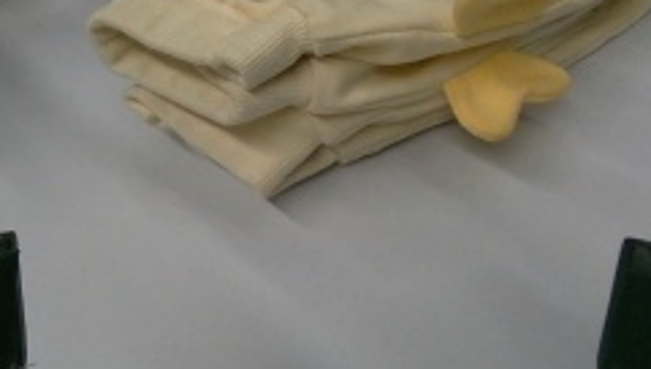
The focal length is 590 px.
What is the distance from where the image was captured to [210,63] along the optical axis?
0.19 metres

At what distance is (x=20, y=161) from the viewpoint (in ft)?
0.89

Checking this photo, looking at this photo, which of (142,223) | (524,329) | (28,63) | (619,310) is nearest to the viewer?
(619,310)

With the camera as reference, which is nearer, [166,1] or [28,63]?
[166,1]

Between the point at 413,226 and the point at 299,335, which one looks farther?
the point at 413,226

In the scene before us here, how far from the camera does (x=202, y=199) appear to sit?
0.24 meters

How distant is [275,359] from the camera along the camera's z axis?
7.41 inches

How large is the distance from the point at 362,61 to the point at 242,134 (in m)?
0.05

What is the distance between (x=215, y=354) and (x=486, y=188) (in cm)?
11.2

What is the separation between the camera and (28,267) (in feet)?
0.75

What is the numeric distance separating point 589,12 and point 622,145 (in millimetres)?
63

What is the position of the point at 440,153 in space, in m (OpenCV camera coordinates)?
(0.043, -0.012, 0.233)

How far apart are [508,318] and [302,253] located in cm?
7.1

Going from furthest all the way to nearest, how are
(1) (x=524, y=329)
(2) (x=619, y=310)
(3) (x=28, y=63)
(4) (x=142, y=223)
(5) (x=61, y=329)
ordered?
1. (3) (x=28, y=63)
2. (4) (x=142, y=223)
3. (5) (x=61, y=329)
4. (1) (x=524, y=329)
5. (2) (x=619, y=310)

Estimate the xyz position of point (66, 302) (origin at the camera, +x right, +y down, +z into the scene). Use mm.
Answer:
(-100, 45, 215)

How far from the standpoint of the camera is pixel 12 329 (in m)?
0.07

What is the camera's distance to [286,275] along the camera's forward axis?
20.8cm

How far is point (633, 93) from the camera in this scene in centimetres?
23.8

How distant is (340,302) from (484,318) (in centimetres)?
4.5

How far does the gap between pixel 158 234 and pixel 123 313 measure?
0.116ft

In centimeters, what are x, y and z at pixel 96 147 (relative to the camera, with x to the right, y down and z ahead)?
(-10.9, -1.7, 26.9)

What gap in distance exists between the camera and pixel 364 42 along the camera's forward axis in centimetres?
19.0

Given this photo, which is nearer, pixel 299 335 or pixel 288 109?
pixel 299 335
